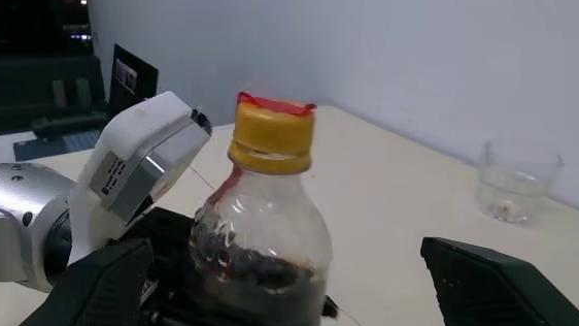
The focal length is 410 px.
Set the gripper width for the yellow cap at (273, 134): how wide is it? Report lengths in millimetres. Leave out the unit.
26
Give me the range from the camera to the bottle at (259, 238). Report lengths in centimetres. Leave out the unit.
14.7
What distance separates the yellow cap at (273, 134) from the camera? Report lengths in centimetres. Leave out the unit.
13.0
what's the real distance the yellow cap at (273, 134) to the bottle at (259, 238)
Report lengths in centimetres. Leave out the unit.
3.8
